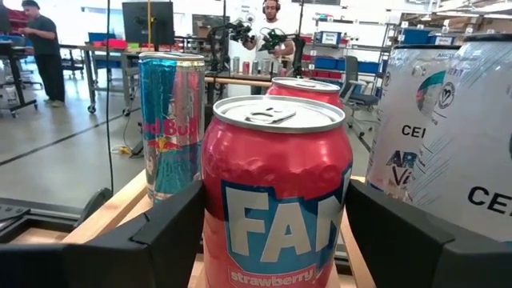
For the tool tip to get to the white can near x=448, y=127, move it 6.9 centimetres to the right, 2.6 centimetres up and 0.5 centimetres forward.
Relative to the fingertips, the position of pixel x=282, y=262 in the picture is lower.
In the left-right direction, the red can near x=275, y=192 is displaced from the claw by 0.3 centimetres to the left.
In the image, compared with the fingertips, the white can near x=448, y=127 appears higher.
